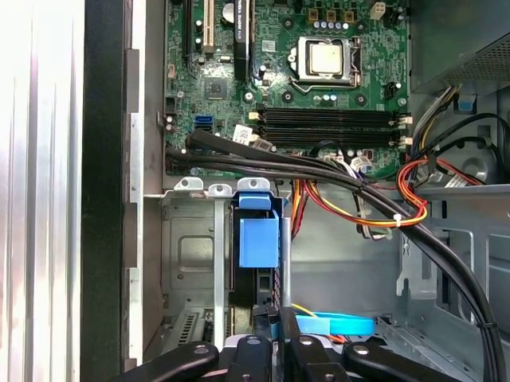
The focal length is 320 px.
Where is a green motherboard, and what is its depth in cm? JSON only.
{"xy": [202, 87], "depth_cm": 30.9}
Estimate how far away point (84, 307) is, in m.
0.14
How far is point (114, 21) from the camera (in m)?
0.15
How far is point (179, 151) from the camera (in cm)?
29.3
